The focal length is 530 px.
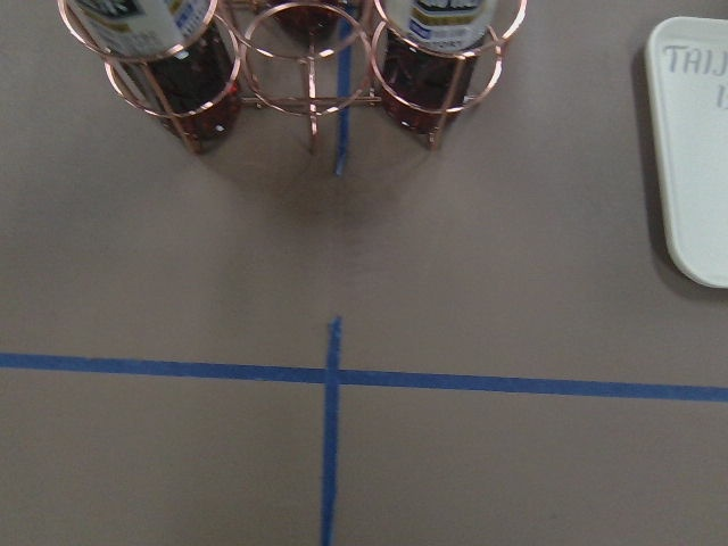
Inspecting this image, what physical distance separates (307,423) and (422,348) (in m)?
0.093

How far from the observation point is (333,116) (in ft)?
1.330

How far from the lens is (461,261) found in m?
0.381

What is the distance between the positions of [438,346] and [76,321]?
251 millimetres

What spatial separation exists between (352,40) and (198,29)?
0.495 feet

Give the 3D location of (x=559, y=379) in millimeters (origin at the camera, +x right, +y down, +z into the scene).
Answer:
(134, 71, 363)

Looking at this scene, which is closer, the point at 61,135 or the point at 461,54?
the point at 461,54

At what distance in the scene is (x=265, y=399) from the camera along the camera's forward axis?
35.7 cm

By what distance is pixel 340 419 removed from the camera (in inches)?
13.99

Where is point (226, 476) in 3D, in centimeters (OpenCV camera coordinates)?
(-9.0, 13.1, 34.6)

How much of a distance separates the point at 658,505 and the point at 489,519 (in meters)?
0.112

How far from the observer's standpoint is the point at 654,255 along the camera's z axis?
38.4 centimetres

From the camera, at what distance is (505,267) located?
14.98 inches

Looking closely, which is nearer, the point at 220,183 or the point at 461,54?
the point at 461,54

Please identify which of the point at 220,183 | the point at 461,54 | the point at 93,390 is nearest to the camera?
the point at 461,54

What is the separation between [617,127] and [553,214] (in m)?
0.090

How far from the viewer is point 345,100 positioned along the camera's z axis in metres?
0.403

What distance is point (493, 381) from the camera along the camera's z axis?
0.362 meters

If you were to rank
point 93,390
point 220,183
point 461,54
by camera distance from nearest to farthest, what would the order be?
1. point 461,54
2. point 93,390
3. point 220,183

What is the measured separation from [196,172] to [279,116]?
0.075 metres

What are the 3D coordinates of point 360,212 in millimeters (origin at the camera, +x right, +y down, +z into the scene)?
(-3, -47, 388)

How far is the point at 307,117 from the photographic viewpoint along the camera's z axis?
0.404 metres
